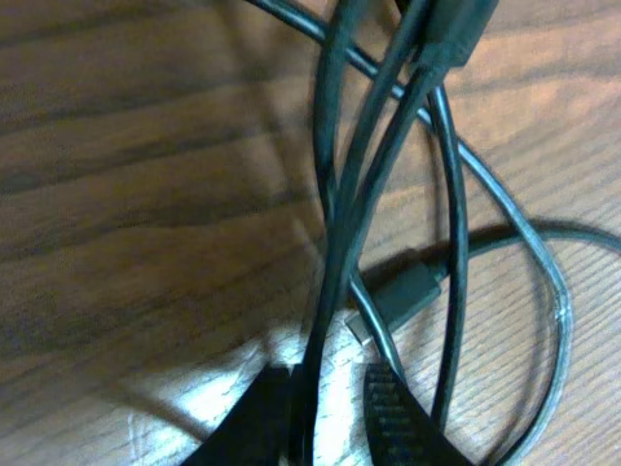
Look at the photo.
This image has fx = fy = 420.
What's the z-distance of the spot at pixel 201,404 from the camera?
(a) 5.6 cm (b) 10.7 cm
(b) 10.7 cm
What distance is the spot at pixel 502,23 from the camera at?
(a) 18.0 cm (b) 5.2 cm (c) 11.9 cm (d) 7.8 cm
(c) 11.9 cm
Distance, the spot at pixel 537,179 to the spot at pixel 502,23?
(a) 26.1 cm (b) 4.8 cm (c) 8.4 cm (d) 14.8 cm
(b) 4.8 cm
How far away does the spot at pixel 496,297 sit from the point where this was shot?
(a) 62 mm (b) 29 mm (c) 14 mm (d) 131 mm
(d) 131 mm
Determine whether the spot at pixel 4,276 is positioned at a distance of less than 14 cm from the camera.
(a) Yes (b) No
(a) Yes
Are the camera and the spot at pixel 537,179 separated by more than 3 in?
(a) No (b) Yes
(b) Yes
